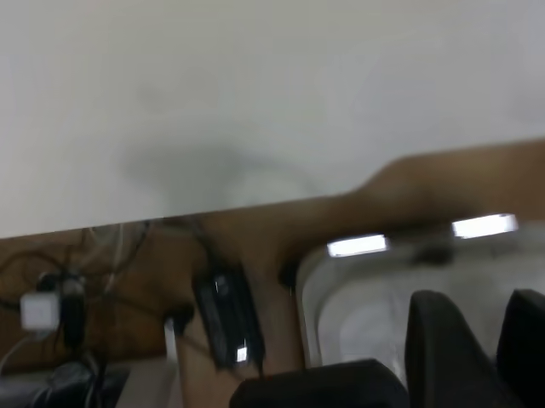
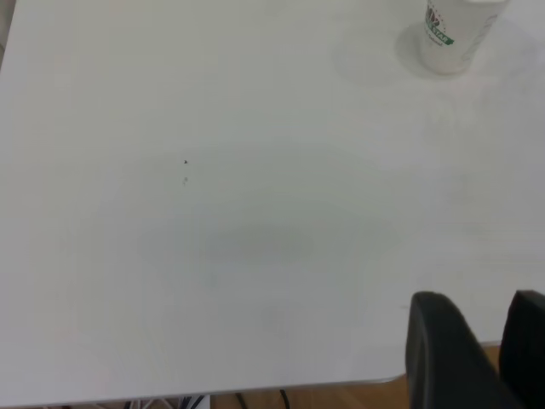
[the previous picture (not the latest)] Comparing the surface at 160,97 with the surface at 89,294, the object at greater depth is the surface at 89,294.
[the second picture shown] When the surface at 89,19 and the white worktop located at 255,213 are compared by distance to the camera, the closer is the white worktop located at 255,213.
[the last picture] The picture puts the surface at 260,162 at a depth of 54.9 cm.
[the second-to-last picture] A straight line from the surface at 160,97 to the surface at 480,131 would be 27.2 cm long.
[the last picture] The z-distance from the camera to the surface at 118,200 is 53.3 cm.
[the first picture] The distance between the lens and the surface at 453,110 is 44.8 cm.
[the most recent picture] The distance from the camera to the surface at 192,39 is 62.4 cm.
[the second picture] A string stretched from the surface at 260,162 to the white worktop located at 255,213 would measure 6.0 cm.
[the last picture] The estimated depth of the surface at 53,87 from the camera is 59.7 cm.
